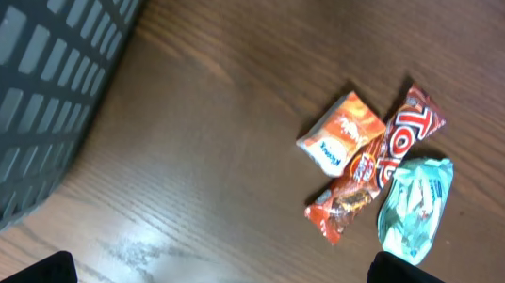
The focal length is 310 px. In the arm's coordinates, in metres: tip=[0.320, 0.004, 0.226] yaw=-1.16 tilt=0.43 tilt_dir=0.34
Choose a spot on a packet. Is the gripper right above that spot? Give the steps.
Packet: pixel (349, 126)
Going straight down, the gripper lands at: (212, 185)
Gap right in the picture ≈ 0.132 m
Gap up in the picture ≈ 0.063 m
Picture right, in the arm's axes = (cos(yaw), sin(yaw)) = (cos(-1.16), sin(-1.16)) = (0.399, -0.917)
Picture up, in the arm's axes = (-sin(yaw), cos(yaw)) = (0.917, 0.399)
Move = gap right × picture right + gap up × picture up = 0.132 × (0.399, -0.917) + 0.063 × (0.917, 0.399) = (0.110, -0.096) m
New position = tip + move = (0.320, 0.004) + (0.110, -0.096) = (0.430, -0.092) m
Length of the move = √(0.110² + (-0.096)²) = 0.146 m
Lined up (within 0.02 m)? 0.146 ≥ 0.02, so no
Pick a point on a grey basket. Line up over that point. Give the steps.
Grey basket: pixel (21, 47)
Going straight down, the gripper lands at: (212, 185)
Gap right in the picture ≈ -0.098 m
Gap up in the picture ≈ 0.088 m
Picture right, in the arm's axes = (cos(yaw), sin(yaw)) = (cos(-1.16), sin(-1.16)) = (0.399, -0.917)
Picture up, in the arm's axes = (-sin(yaw), cos(yaw)) = (0.917, 0.399)
Move = gap right × picture right + gap up × picture up = -0.098 × (0.399, -0.917) + 0.088 × (0.917, 0.399) = (0.042, 0.125) m
New position = tip + move = (0.320, 0.004) + (0.042, 0.125) = (0.362, 0.129) m
Length of the move = √(0.042² + 0.125²) = 0.132 m
Lined up before the move (within 0.02 m)? 0.132 ≥ 0.02, so no
